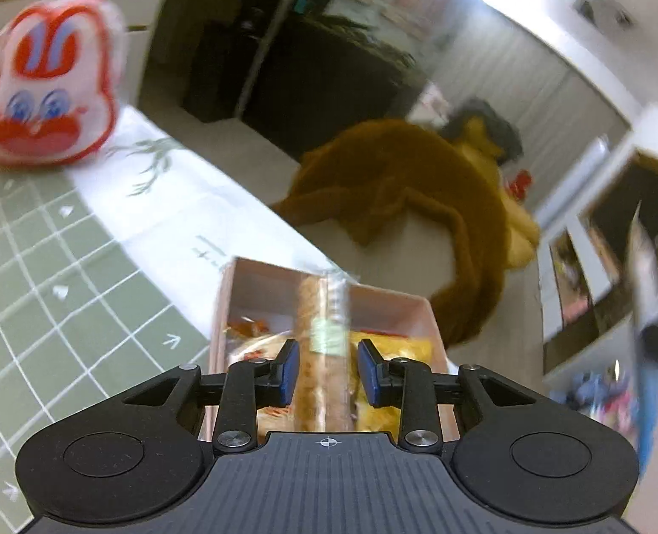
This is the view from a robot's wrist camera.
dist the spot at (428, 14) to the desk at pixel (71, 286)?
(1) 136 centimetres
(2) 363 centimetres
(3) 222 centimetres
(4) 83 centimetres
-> (2)
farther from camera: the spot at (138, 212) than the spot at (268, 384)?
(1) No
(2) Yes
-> (2)
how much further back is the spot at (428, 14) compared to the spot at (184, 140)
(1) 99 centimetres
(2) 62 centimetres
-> (2)
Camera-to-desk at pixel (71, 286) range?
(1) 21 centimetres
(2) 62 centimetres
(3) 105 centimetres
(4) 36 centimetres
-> (1)
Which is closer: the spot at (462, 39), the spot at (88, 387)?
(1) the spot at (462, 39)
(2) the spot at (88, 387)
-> (2)
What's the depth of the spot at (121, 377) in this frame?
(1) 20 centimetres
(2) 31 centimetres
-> (1)
